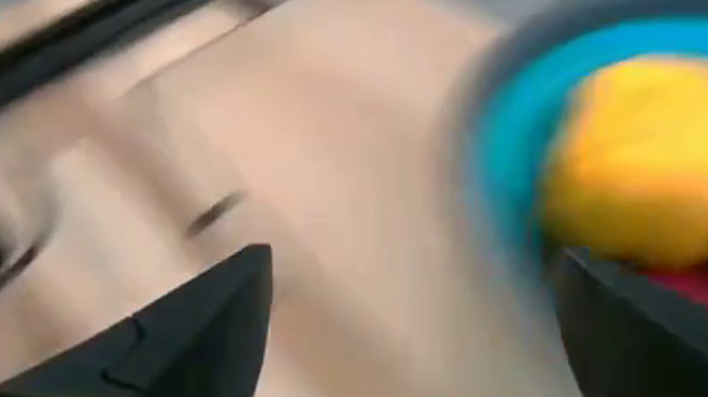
The yellow fruit is positioned to the gripper's right.
Moving straight along its axis, the tool tip reaches the level of the yellow fruit after 10.1 centimetres.
